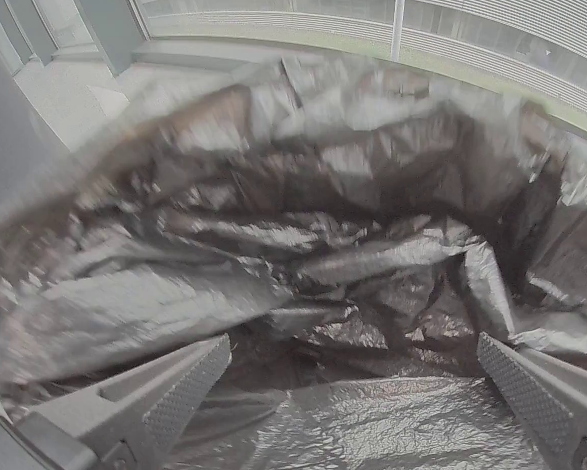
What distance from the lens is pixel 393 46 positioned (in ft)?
1.24

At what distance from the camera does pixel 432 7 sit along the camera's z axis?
0.28 meters

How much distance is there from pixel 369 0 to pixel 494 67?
0.24m

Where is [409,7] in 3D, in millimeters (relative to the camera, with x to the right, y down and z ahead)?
(171, -367, 302)

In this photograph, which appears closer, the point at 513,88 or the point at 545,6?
the point at 545,6

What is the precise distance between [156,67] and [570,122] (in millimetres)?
1032

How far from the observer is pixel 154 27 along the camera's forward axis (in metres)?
0.67

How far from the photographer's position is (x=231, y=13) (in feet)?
1.65

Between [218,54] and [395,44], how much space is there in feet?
1.36

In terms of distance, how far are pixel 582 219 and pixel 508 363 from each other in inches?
2.45

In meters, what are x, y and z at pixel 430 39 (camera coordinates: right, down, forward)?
(0.217, -0.326, 0.327)

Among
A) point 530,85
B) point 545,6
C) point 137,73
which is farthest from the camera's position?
point 137,73

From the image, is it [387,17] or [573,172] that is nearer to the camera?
[573,172]

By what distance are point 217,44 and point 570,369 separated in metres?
0.79

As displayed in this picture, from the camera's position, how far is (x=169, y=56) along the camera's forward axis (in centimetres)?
63.4

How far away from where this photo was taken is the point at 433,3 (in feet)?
0.90

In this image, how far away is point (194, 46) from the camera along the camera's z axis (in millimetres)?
602

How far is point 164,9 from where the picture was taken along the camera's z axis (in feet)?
1.93

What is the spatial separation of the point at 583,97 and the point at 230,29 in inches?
30.30

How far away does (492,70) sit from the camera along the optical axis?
30.1 centimetres

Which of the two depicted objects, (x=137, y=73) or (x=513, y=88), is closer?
(x=513, y=88)

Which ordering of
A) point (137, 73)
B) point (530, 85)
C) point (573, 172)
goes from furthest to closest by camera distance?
point (137, 73) → point (530, 85) → point (573, 172)

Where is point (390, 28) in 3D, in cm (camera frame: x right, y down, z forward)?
(15.4, -35.8, 35.2)
